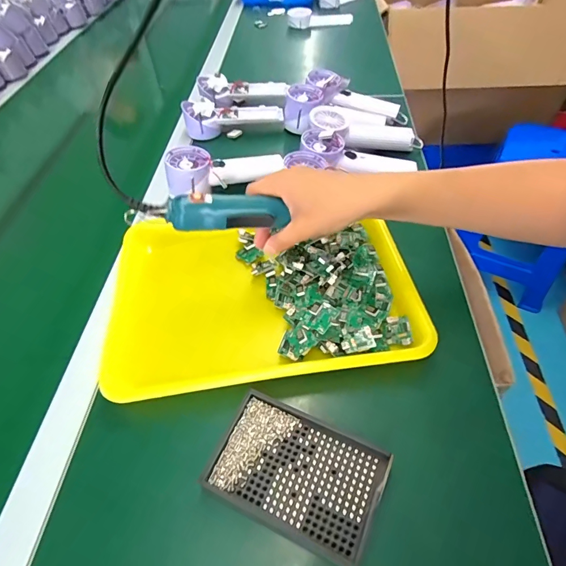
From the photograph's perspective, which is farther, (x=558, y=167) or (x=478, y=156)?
(x=478, y=156)

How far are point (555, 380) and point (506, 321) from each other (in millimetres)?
210

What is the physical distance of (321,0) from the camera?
103.5 cm

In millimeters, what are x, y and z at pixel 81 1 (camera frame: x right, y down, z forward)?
(-557, -778, 1045)

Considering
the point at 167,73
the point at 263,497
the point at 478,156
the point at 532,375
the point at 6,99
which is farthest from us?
the point at 167,73

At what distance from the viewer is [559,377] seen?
3.625ft

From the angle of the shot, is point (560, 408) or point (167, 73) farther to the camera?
point (167, 73)

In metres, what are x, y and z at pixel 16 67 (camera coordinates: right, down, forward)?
(-0.600, -0.485, 0.850)

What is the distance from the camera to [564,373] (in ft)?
3.641

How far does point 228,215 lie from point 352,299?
0.542 feet

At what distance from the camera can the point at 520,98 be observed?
115.4 cm

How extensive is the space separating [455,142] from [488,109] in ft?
0.575

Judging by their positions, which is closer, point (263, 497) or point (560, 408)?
point (263, 497)

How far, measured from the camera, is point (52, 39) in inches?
37.37

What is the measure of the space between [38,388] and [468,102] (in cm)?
147.1

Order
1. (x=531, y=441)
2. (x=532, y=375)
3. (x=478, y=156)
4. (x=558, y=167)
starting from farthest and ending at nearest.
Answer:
(x=478, y=156) > (x=532, y=375) > (x=531, y=441) > (x=558, y=167)

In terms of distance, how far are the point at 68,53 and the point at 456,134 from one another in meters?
1.243

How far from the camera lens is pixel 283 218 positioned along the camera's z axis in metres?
0.391

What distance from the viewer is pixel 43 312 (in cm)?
101.8

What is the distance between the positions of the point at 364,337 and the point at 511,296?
1111mm

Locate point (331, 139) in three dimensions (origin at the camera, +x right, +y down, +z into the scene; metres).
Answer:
(0.072, -0.212, 0.558)

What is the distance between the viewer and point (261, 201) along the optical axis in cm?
38.6

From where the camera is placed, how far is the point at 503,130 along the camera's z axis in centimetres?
130.2
